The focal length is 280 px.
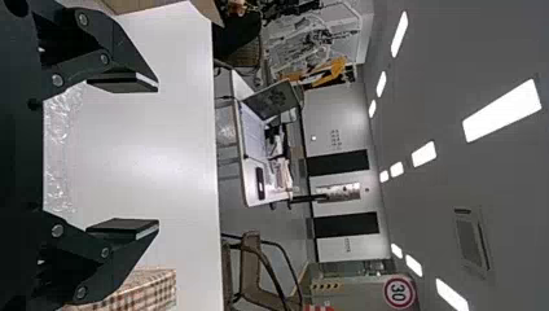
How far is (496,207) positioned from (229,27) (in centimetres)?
323.7

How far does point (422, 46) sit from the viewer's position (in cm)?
441.0

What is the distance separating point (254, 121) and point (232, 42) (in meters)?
0.411

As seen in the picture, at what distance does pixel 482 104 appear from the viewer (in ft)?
9.781

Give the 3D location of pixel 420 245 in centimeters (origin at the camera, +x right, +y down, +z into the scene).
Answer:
(292.3, 189.3, 578.7)

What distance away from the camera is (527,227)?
252.3cm

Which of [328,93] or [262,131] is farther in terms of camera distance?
[328,93]

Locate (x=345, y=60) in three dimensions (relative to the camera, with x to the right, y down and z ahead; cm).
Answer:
(144.2, -205.0, 612.0)

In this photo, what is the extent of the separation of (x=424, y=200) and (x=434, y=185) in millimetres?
725

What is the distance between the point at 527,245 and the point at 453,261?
188.3cm

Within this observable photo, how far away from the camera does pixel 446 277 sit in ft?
15.161

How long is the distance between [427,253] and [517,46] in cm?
419.6

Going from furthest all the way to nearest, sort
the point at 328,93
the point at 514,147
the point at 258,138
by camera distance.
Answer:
the point at 328,93
the point at 514,147
the point at 258,138

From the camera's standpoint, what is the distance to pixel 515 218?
2659 mm

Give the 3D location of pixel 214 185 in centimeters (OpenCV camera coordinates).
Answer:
(-13.9, 6.8, 60.3)

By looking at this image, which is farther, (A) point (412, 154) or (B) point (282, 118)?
(A) point (412, 154)

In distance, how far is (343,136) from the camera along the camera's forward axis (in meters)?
8.448

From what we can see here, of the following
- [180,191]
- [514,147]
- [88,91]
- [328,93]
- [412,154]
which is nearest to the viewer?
[88,91]

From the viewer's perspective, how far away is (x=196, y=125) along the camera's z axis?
568mm

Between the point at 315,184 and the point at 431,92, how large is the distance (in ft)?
16.123

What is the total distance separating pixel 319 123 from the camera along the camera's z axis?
8.510m

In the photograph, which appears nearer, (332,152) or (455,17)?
(455,17)

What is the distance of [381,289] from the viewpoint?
694.6 cm
